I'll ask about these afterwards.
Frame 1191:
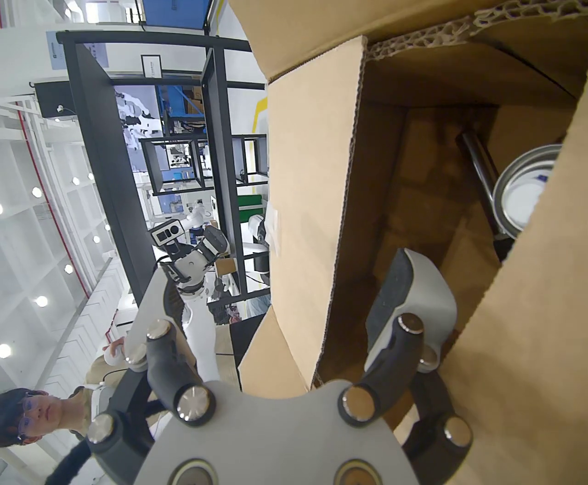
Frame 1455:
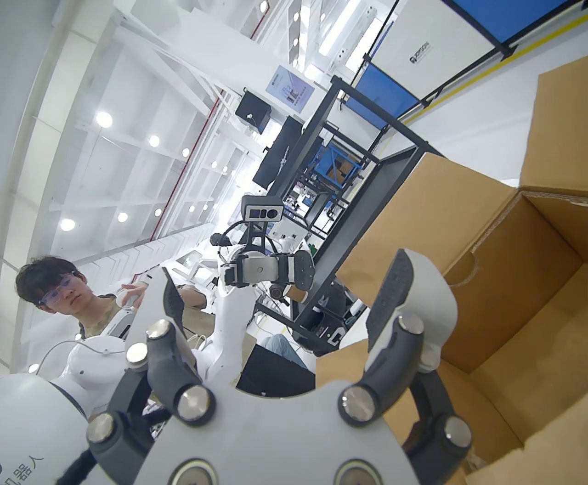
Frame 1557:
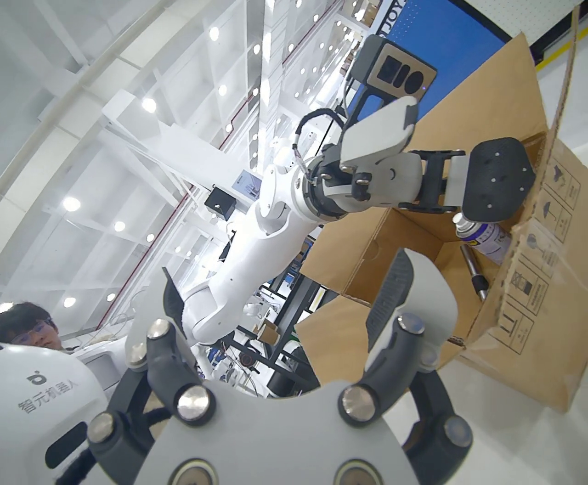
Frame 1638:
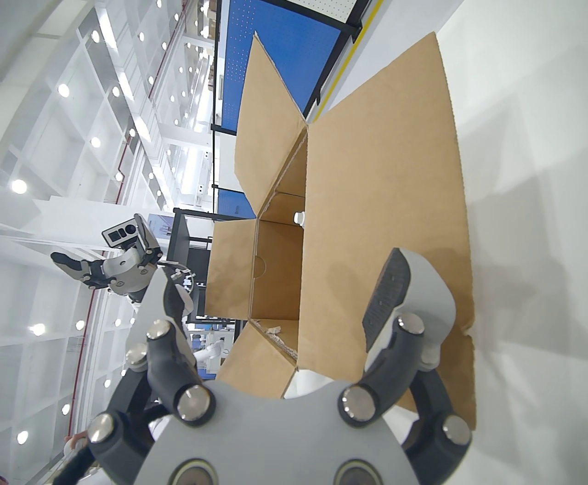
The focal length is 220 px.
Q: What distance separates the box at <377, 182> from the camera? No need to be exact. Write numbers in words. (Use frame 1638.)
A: Five inches.
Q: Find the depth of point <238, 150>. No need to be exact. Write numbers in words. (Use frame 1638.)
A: Sixteen inches.
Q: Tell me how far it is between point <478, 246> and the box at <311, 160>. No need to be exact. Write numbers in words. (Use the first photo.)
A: Seven inches.
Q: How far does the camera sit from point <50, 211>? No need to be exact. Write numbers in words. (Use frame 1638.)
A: One hundred twenty-seven inches.
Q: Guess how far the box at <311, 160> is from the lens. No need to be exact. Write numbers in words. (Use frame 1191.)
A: Five inches.
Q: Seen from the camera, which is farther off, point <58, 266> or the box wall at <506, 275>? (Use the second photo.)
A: Point <58, 266>.
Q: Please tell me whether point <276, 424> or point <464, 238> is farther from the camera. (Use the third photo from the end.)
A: Point <464, 238>.
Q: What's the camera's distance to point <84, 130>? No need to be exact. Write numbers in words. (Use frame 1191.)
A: Nineteen inches.
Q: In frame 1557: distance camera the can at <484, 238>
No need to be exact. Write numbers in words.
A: Twelve inches.
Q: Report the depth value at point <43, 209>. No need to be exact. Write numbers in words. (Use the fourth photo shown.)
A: One hundred twenty-six inches.
